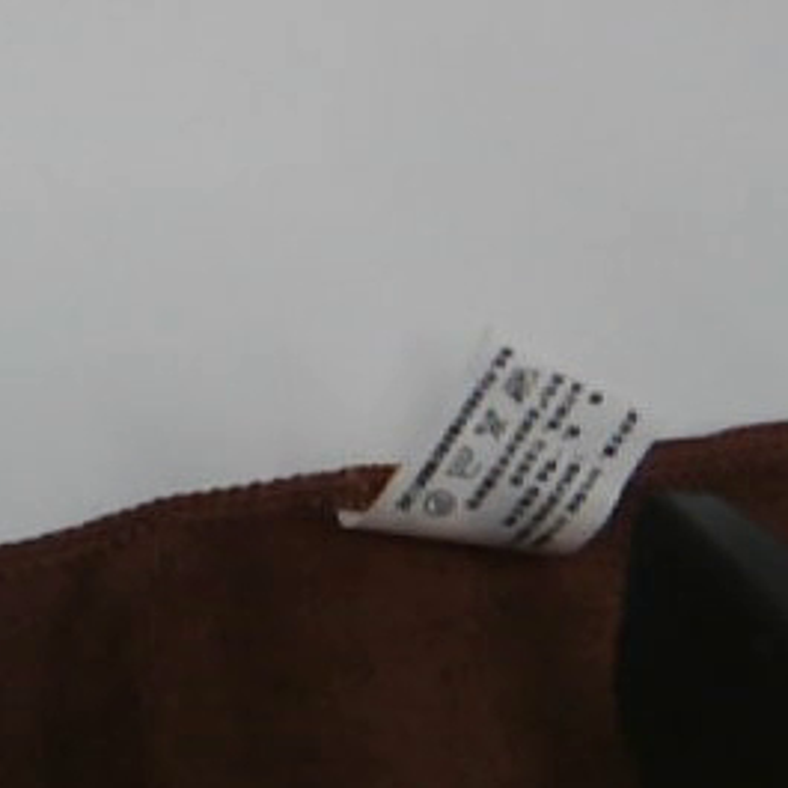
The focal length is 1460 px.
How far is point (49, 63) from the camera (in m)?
0.254
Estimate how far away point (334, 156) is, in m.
0.241
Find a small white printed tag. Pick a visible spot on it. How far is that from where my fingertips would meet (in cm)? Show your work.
Where the fingertips would meet: at (219, 603), depth ≈ 12.1 cm
Small white printed tag: at (509, 456), depth ≈ 19.0 cm
Forward = object depth − fingertip depth = 19.0 − 12.1 = 6.9 cm
Right of the fingertips ≈ 3.8 cm
Down from the fingertips ≈ -0.1 cm
Straight-line distance = √(forward² + right² + down²) = √(6.9² + 3.8² + (-0.1)²) = 7.9 cm
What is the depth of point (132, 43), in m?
0.259
